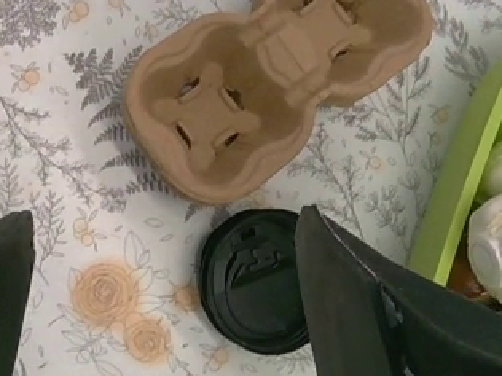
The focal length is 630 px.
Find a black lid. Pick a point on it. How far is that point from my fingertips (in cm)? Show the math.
Where the fingertips would meet: pixel (165, 226), depth: about 14.9 cm
Black lid: pixel (251, 290), depth: about 40.6 cm
Ahead = object depth - fingertip depth = 40.6 - 14.9 = 25.7 cm
Right of the fingertips: about 5.3 cm
Down from the fingertips: about 7.5 cm
Straight-line distance = sqrt(ahead^2 + right^2 + down^2) = sqrt(25.7^2 + 5.3^2 + 7.5^2) = 27.3 cm
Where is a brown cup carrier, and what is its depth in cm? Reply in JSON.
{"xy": [222, 97], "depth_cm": 42.4}
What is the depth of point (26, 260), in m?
0.143
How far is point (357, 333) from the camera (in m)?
0.102
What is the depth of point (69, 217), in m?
0.417
